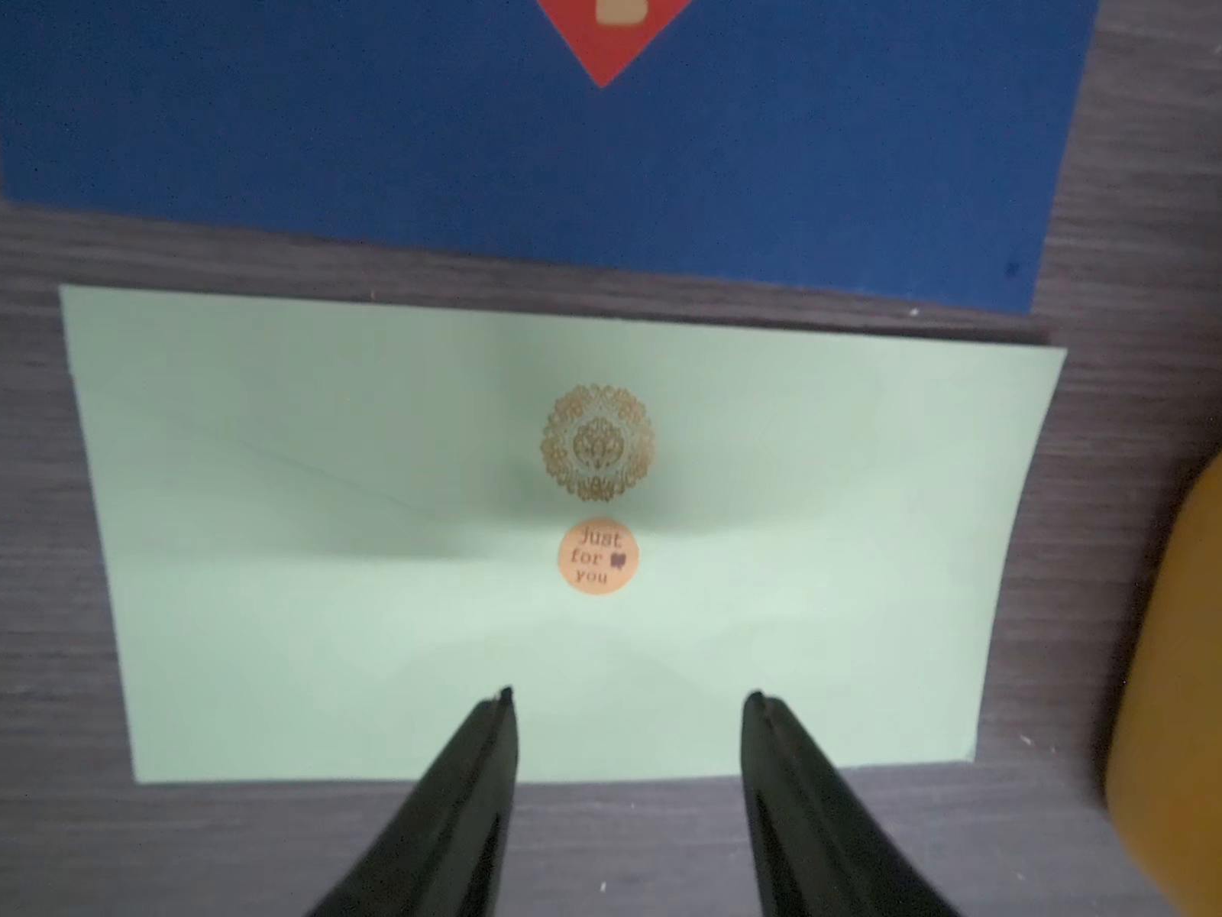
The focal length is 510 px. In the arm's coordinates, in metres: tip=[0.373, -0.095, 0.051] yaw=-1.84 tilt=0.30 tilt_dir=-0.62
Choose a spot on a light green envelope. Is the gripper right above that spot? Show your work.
Light green envelope: at (334, 510)
Where the gripper would land: (601, 630)
Error right in the picture ≈ -0.062 m
Error up in the picture ≈ 0.032 m
Picture right, in the arm's axes = (cos(yaw), sin(yaw)) = (cos(-1.84), sin(-1.84)) = (-0.266, -0.964)
Picture up, in the arm's axes = (-sin(yaw), cos(yaw)) = (0.964, -0.266)
Move = error right × picture right + error up × picture up = -0.062 × (-0.266, -0.964) + 0.032 × (0.964, -0.266) = (0.047, 0.051) m
Goal = tip + move = (0.373, -0.095) + (0.047, 0.051) = (0.420, -0.044) m
Length of the move = √(0.047² + 0.051²) = 0.069 m
Lined up (within 0.02 m)? 0.069 ≥ 0.02, so no
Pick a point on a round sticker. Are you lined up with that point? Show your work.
Round sticker: at (599, 549)
Where the gripper would land: (601, 630)
Error right in the picture ≈ 0.000 m
Error up in the picture ≈ 0.021 m
Picture right, in the arm's axes = (cos(yaw), sin(yaw)) = (cos(-1.84), sin(-1.84)) = (-0.266, -0.964)
Picture up, in the arm's axes = (-sin(yaw), cos(yaw)) = (0.964, -0.266)
Move = error right × picture right + error up × picture up = 0.000 × (-0.266, -0.964) + 0.021 × (0.964, -0.266) = (0.020, -0.006) m
Goal = tip + move = (0.373, -0.095) + (0.020, -0.006) = (0.393, -0.101) m
Length of the move = √(0.020² + (-0.006)²) = 0.021 m
Lined up (within 0.02 m)? 0.021 ≥ 0.02, so no
